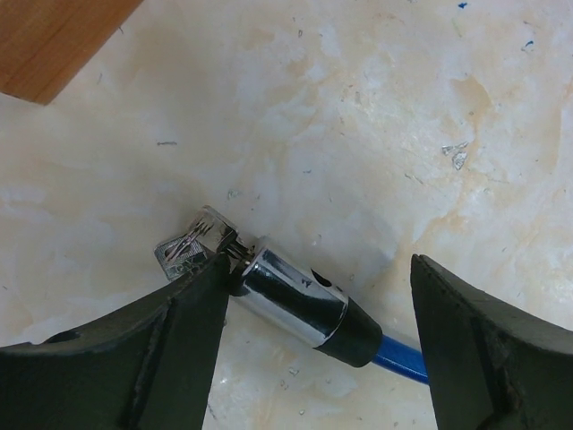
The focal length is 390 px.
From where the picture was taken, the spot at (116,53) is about 15 centimeters away.
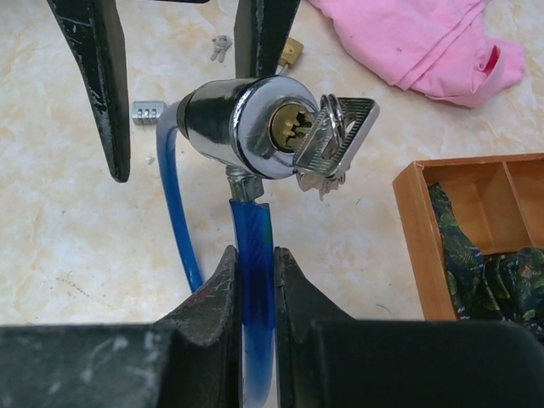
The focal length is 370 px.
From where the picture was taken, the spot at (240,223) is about 11 centimeters away.
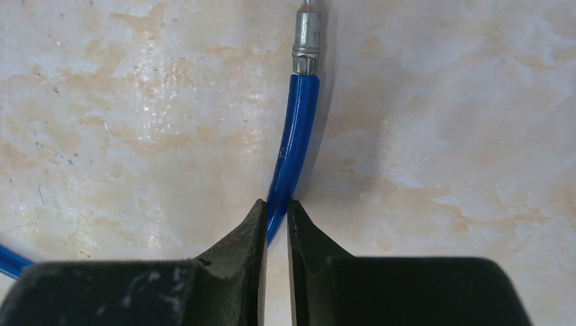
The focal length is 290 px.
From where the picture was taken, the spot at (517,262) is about 15 centimeters away.
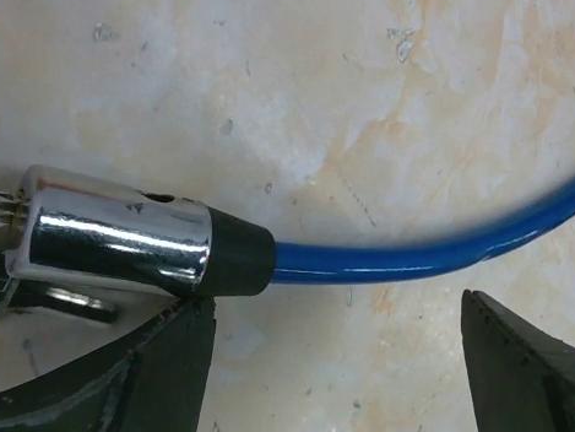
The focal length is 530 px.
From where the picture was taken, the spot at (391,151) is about 18 centimeters away.
